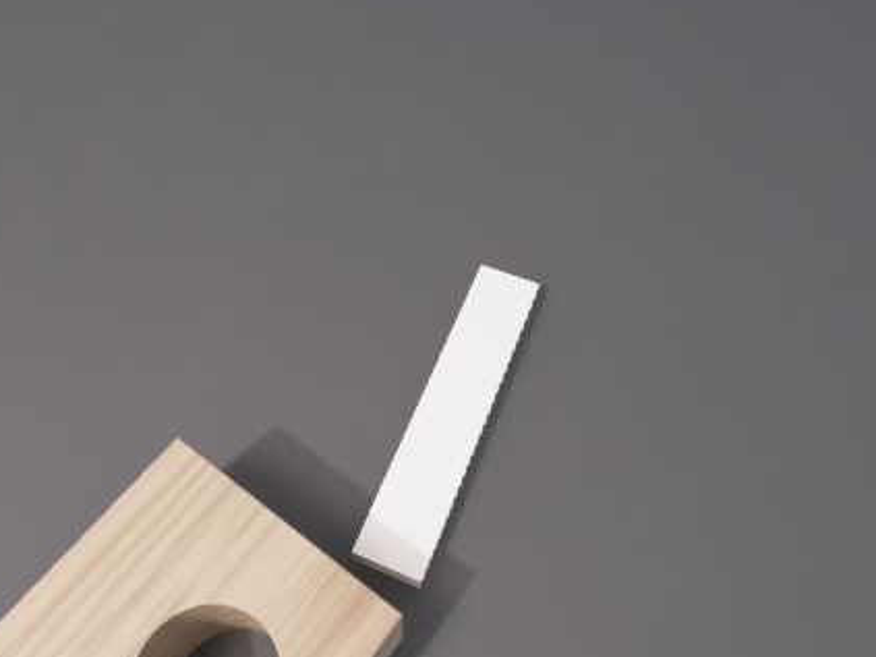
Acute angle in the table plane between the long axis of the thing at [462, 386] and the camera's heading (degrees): 17
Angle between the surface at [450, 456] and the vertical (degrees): 90
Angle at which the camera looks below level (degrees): 59
